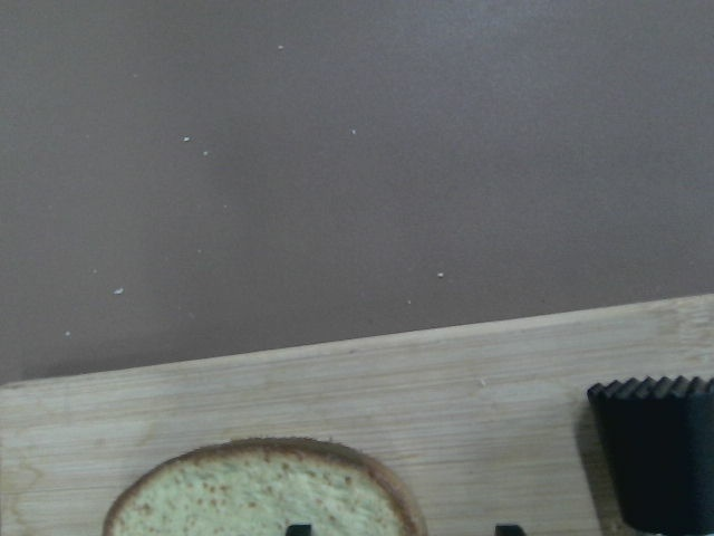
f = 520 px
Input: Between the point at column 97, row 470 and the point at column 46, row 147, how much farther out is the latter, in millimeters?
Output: Approx. 47 millimeters
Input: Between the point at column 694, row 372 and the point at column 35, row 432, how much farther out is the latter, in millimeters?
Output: Approx. 39 millimeters
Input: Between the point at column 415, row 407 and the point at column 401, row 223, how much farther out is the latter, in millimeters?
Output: Approx. 27 millimeters
